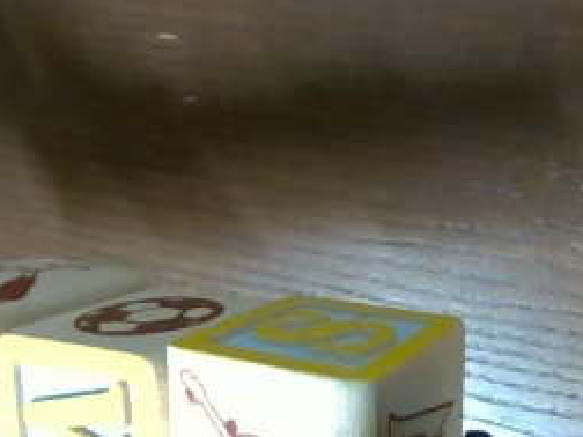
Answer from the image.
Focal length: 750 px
The real-world distance between point (146, 239) and point (514, 218) is approximately 10.2 centimetres.
As far as I can tell, point (581, 276) is 17.0 centimetres from the camera.
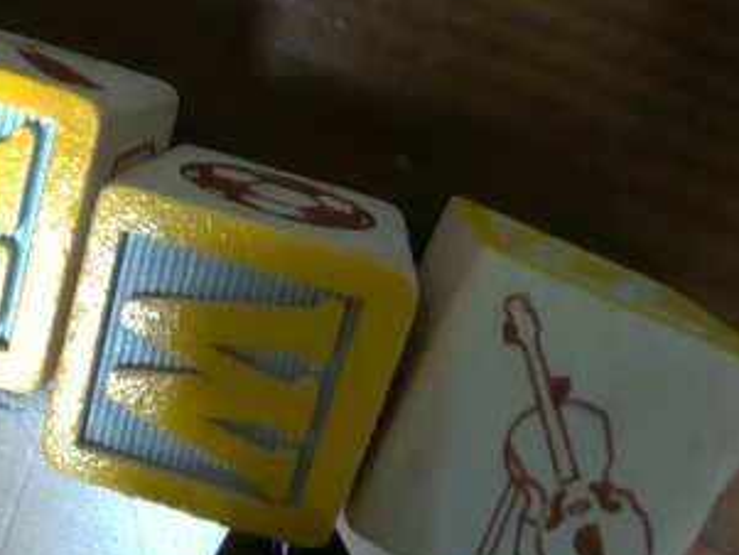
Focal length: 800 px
The real-world distance between point (561, 138) and point (649, 57) is approximately 1.3 centimetres.
As far as I can tell, point (561, 138) is 9.6 centimetres from the camera.
